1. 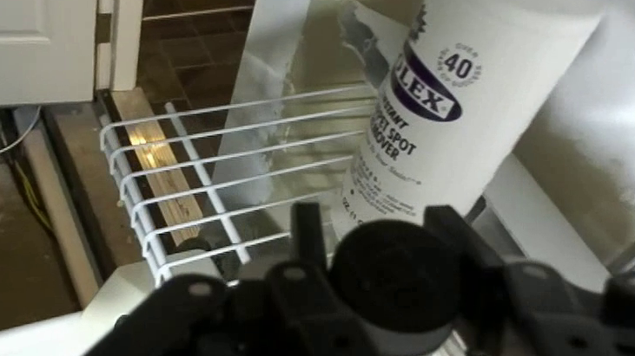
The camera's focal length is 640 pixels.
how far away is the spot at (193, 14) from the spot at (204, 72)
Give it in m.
0.31 m.
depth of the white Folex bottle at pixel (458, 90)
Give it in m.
0.32 m.
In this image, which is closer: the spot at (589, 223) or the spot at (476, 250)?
The spot at (476, 250).
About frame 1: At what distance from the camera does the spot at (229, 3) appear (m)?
2.31 m.
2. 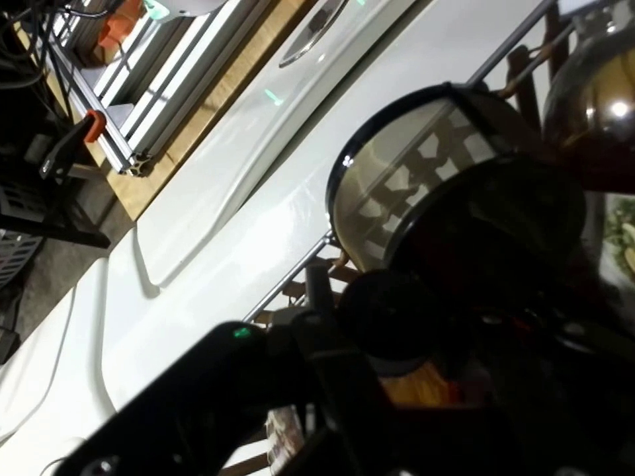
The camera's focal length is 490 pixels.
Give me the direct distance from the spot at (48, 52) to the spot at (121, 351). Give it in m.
0.51 m.
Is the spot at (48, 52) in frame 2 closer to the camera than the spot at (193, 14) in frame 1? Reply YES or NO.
YES.
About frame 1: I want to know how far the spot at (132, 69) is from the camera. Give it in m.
1.84 m.
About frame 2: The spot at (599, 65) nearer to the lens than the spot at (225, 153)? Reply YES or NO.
YES.
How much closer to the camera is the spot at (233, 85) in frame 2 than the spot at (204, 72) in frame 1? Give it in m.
1.47 m.
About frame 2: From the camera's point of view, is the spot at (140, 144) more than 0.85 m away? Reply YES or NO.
NO.
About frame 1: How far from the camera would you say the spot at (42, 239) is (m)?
1.64 m.
